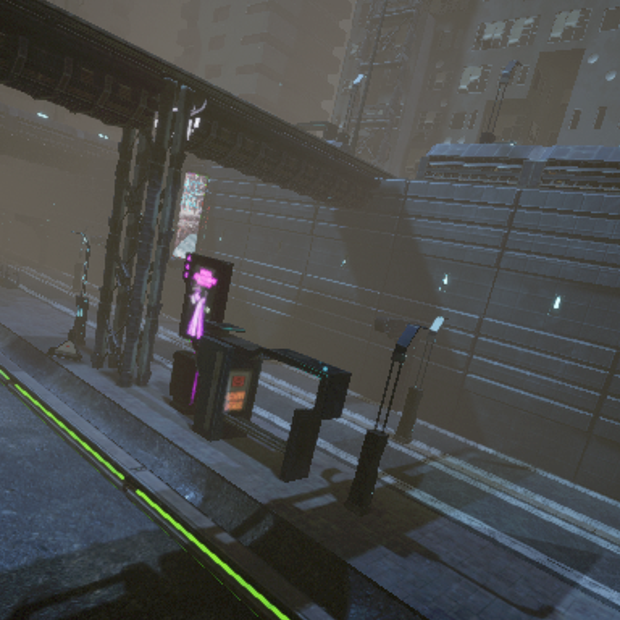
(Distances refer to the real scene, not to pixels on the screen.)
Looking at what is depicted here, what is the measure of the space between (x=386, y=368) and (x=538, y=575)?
52.8 feet

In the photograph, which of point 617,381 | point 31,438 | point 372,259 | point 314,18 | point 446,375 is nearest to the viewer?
point 31,438

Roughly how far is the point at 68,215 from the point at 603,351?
52.5 meters

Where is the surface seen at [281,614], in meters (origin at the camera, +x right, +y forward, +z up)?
(-0.62, 10.59, -6.74)

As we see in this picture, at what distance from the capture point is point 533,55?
131 feet

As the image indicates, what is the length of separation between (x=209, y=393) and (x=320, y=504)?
567 cm

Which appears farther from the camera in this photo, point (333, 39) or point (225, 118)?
point (333, 39)

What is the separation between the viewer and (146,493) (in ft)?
47.2

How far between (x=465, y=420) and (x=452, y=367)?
9.01 feet

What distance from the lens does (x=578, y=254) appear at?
22.9 meters

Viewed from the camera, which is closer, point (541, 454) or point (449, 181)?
point (541, 454)

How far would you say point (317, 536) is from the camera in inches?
498

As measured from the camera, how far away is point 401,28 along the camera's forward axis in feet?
150

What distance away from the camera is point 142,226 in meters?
20.6

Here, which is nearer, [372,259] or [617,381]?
[617,381]

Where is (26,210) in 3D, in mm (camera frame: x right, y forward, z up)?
(-34238, 63298, 11554)

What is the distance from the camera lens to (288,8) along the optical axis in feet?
197

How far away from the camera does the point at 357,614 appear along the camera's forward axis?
1091 cm

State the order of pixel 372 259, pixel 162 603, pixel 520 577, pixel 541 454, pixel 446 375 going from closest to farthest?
pixel 162 603, pixel 520 577, pixel 541 454, pixel 446 375, pixel 372 259

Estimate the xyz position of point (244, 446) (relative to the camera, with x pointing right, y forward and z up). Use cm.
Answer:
(-233, 1772, -489)

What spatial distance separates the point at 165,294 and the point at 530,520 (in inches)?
1338

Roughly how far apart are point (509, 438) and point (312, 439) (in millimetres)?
12495

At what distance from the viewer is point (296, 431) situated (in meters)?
15.3
